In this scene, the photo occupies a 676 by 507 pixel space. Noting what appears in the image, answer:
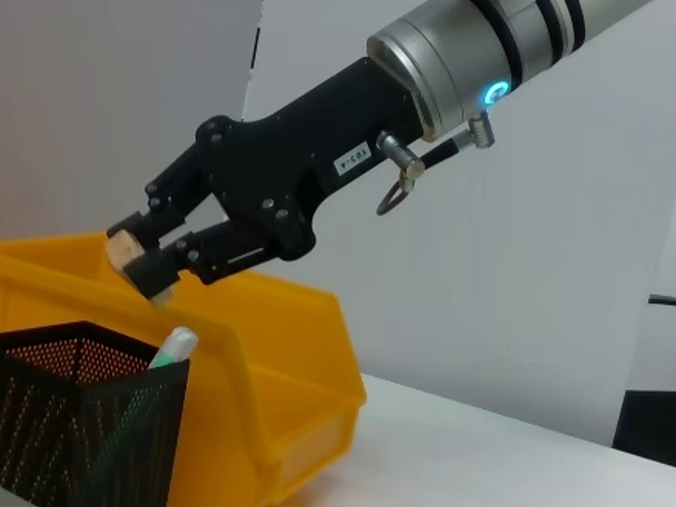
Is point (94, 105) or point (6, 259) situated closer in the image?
point (6, 259)

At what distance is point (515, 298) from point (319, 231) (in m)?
0.193

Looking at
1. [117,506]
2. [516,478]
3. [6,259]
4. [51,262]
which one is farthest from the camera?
[516,478]

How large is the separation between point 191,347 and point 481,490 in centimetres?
29.5

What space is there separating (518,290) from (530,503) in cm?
25.3

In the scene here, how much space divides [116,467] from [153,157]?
40.3 cm

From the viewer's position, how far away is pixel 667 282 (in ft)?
8.186

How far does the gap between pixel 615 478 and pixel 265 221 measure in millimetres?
432

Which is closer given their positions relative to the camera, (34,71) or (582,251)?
(34,71)

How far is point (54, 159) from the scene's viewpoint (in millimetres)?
658

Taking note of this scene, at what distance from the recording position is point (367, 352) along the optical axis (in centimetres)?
89.8

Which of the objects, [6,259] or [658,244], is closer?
[6,259]

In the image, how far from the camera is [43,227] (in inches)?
26.14

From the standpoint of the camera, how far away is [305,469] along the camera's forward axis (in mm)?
531

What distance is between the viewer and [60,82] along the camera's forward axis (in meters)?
0.646

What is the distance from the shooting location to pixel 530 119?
836mm

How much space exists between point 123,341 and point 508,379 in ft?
1.596

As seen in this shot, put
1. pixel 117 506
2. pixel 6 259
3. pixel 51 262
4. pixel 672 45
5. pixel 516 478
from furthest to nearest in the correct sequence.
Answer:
pixel 672 45, pixel 516 478, pixel 51 262, pixel 6 259, pixel 117 506

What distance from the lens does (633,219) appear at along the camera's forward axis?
82.5 cm

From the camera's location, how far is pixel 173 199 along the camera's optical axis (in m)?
0.444

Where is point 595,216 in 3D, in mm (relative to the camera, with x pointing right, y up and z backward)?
(226, 33, -832)

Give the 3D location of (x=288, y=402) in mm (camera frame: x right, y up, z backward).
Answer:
(-32, -97, -606)

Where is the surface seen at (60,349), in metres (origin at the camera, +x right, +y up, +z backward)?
(-0.137, -0.047, -0.464)
